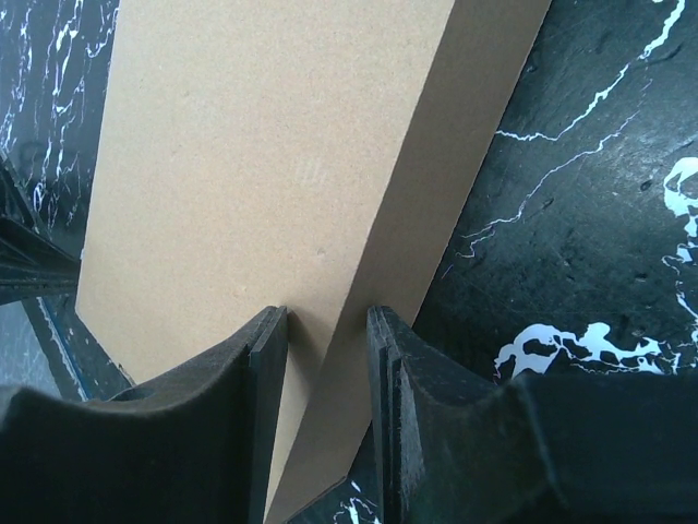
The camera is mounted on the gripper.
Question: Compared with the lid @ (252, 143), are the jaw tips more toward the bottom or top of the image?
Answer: Bottom.

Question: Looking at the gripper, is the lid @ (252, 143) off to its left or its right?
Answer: Left.

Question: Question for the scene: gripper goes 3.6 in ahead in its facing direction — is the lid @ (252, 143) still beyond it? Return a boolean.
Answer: False

